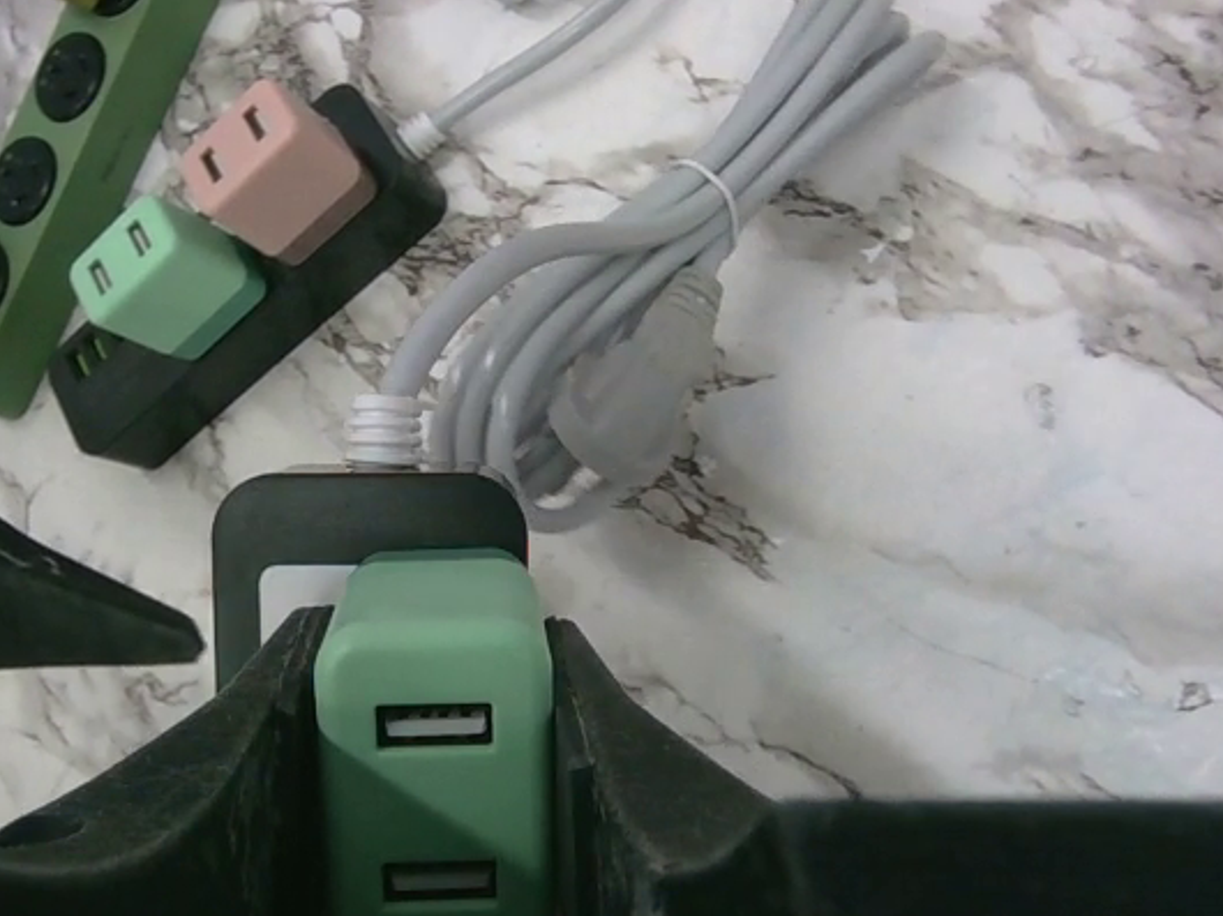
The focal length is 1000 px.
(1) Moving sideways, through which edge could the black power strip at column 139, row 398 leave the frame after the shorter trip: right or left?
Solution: left
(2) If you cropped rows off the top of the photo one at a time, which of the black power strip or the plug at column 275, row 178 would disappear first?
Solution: the plug
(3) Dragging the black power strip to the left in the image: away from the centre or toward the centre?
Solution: away from the centre
